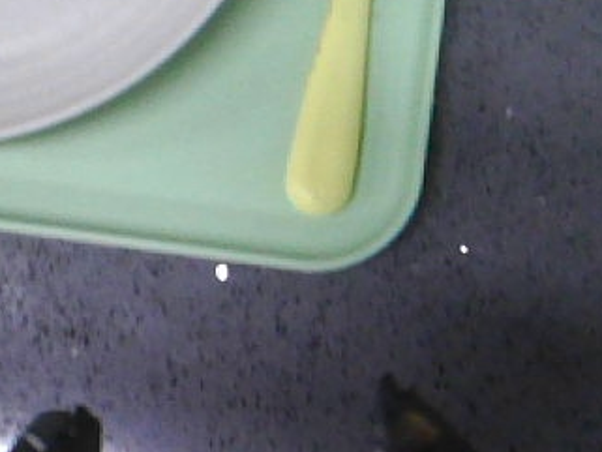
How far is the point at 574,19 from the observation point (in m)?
0.32

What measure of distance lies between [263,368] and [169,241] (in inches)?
2.00

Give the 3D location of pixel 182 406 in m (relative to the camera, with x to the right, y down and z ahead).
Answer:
(-0.038, 0.057, 0.293)

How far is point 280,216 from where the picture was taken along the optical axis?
0.30 meters

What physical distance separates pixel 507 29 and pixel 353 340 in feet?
0.38

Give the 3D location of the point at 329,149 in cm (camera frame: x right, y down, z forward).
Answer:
(0.9, -2.5, 29.9)

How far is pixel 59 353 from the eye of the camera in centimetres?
29.3

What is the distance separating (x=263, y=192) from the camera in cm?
30.2

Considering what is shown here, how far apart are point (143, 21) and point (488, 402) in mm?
167

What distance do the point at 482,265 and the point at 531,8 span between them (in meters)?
0.09

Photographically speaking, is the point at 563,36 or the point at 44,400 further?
the point at 563,36

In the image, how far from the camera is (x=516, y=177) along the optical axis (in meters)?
0.31

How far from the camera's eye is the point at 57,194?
0.30 m

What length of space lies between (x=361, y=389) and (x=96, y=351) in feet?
0.28

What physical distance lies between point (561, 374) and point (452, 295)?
0.04m

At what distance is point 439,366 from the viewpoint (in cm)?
30.0

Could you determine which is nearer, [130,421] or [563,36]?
[130,421]

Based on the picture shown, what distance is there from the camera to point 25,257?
29.6cm

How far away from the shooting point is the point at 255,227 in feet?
0.98

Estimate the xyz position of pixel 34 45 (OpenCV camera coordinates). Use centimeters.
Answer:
(-8.9, -6.1, 30.4)
